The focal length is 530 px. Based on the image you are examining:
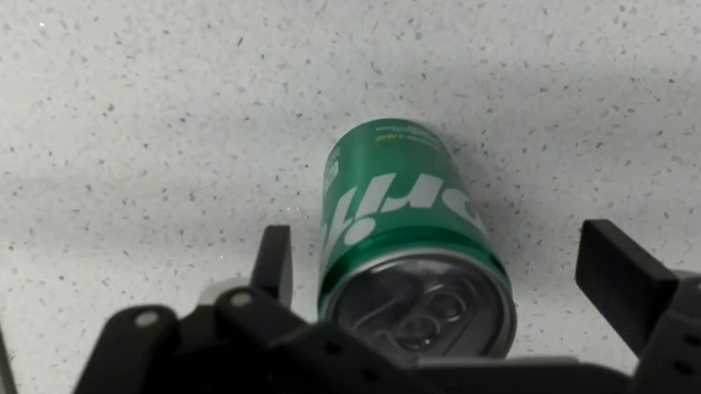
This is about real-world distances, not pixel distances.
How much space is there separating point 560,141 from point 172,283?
7.73 inches

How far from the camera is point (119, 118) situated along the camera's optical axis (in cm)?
23.0

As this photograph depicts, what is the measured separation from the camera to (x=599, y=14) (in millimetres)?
215

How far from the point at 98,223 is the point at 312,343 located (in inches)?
7.73

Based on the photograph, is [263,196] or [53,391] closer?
[263,196]

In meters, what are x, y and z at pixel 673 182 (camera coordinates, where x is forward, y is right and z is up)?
(0.247, 0.146, 0.007)

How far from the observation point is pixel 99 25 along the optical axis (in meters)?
0.213

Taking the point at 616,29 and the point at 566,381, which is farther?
the point at 616,29

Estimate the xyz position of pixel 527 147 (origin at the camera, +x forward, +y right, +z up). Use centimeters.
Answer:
(23.9, 7.8, 2.2)

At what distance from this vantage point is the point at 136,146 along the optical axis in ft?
0.772

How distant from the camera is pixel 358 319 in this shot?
0.487ft

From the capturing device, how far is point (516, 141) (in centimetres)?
23.7

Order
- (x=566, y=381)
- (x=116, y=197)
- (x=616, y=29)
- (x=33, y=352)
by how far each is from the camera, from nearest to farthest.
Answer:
(x=566, y=381) → (x=616, y=29) → (x=116, y=197) → (x=33, y=352)

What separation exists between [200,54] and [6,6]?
3.11 inches

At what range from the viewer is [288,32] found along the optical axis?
21.6 centimetres

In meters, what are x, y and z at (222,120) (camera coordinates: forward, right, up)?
(0.231, -0.056, 0.034)

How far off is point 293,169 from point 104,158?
0.085 meters

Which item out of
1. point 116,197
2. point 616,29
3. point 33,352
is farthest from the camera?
point 33,352

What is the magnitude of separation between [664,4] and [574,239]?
0.108 meters

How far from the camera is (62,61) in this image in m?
0.219

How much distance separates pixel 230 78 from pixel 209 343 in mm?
143

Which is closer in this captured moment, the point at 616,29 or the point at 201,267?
the point at 616,29

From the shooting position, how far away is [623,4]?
214 millimetres
